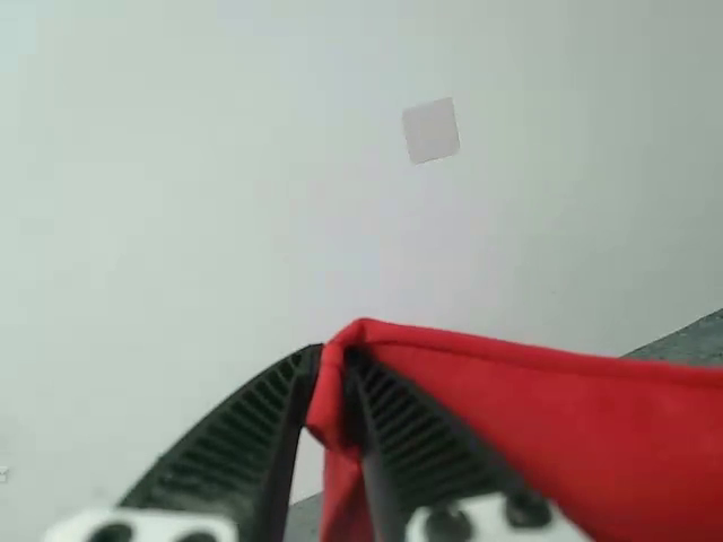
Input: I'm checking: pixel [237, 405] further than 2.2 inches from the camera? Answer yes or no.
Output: yes
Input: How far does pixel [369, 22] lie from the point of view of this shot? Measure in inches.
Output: 16.1 inches
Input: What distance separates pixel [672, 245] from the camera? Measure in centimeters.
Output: 49.1 centimeters
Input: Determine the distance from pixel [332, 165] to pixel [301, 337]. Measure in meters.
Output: 0.168 meters
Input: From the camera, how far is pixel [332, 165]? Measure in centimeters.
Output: 45.5 centimeters
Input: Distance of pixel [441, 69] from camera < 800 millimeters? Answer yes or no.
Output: yes
